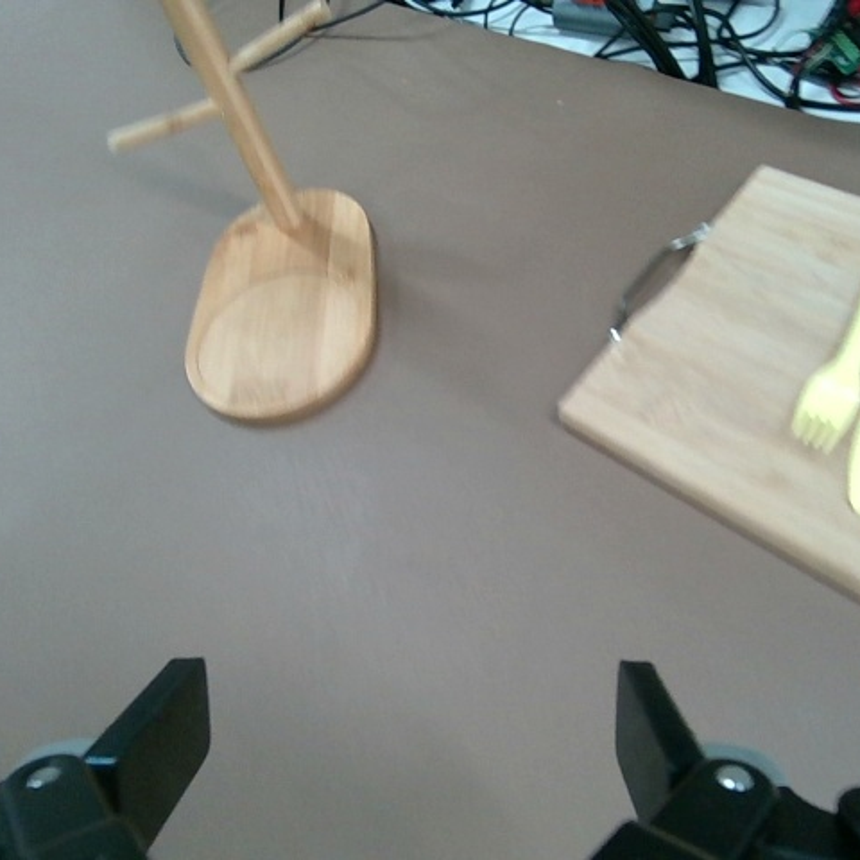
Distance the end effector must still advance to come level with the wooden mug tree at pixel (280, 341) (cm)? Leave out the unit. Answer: 32.9
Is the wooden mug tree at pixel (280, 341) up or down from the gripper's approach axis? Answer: up
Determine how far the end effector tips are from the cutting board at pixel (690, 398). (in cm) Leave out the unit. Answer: 28.1
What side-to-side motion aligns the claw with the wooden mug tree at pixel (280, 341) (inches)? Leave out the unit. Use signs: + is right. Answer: -4.4
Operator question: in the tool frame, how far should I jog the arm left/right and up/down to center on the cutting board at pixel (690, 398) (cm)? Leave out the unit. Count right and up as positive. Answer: (14.2, 6.4)
